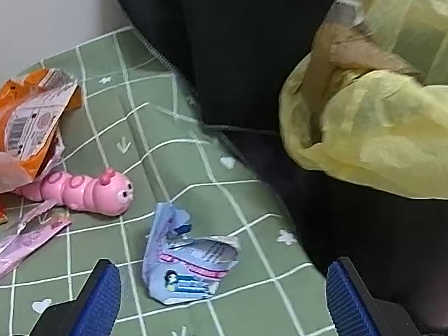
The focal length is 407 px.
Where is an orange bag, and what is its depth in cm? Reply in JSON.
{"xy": [26, 132], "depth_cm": 32.1}
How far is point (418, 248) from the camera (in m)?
0.296
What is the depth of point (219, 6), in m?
0.365
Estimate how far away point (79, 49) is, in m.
0.444
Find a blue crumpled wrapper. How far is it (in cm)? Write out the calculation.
Location: (187, 260)
Endpoints: (146, 241), (219, 284)
Apparent size = sqrt((219 - 146)**2 + (284 - 241)**2) = 85 px
Real size ~ 5.9 cm
Depth = focal length * real size / apparent size = 407 * 5.9 / 85 = 28.3 cm
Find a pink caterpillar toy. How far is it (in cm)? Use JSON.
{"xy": [92, 188], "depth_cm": 32.8}
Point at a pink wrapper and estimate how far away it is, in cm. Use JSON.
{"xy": [13, 250], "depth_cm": 28.5}
